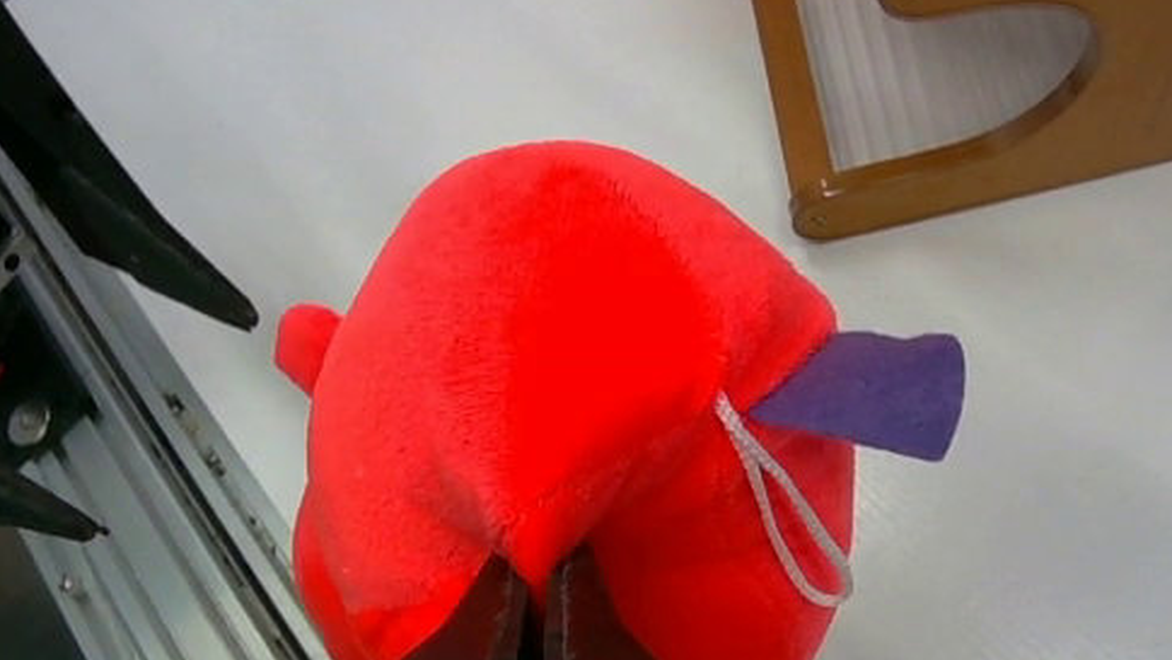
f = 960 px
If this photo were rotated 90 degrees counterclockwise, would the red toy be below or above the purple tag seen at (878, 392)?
Below.
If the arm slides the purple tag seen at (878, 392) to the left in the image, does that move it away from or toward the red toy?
Toward.
